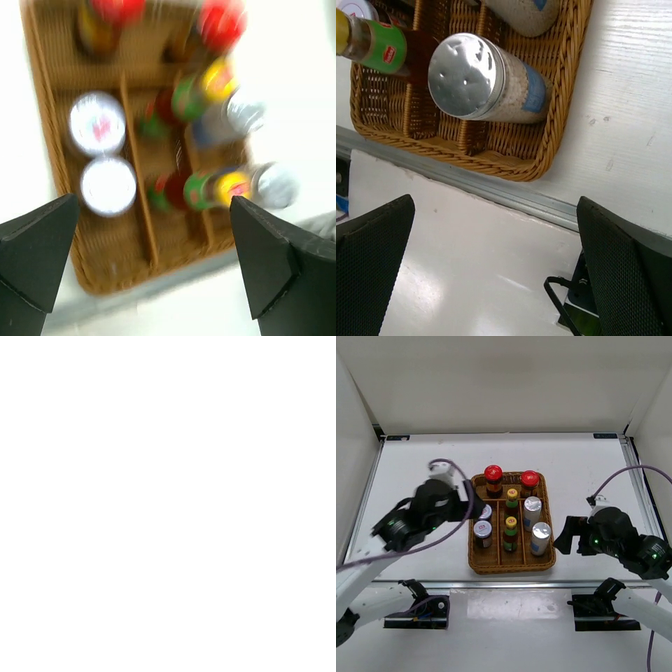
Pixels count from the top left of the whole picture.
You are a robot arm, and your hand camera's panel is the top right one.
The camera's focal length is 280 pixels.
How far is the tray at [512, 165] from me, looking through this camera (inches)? About 11.8 in.
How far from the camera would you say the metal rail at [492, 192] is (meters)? About 0.372 m.
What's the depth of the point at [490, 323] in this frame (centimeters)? About 39.6 cm.
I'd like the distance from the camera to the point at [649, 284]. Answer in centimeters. About 7.3 cm.
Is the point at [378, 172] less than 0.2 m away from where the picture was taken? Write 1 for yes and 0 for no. 0
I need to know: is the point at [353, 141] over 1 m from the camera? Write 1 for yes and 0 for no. 0
